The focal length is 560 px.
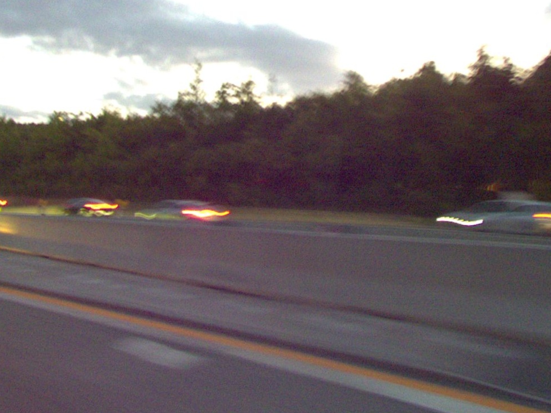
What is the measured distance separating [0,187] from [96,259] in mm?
71240

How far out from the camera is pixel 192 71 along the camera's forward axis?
63.5 m

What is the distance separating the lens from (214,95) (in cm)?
5571

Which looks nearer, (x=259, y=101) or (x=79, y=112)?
(x=259, y=101)

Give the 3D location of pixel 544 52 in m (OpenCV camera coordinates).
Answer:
(16.07, -9.01, 34.53)

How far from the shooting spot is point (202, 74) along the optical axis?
212ft

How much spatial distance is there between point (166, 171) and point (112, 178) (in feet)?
25.6

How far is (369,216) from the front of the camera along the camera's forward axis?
36.5 metres

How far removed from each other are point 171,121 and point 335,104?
24810mm

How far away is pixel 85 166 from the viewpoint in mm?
62321

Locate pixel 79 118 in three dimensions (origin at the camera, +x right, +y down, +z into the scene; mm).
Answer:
(-25883, -11287, 72204)

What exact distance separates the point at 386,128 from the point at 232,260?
3427 cm

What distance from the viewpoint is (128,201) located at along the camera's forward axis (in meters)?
53.9

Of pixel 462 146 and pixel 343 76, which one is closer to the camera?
pixel 462 146

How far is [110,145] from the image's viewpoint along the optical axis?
64.4 metres

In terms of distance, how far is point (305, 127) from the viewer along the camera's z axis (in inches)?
1801

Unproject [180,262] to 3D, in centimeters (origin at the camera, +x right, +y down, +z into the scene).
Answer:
(-145, 82, 855)

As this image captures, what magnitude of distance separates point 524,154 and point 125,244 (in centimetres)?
2898

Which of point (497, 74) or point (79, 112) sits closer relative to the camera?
point (497, 74)

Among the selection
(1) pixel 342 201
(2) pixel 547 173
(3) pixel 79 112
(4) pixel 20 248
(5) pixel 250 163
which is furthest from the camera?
(3) pixel 79 112

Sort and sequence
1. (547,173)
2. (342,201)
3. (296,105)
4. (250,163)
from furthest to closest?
(296,105), (250,163), (342,201), (547,173)

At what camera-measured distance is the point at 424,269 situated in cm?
597

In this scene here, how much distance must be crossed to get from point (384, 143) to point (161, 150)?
94.3 feet
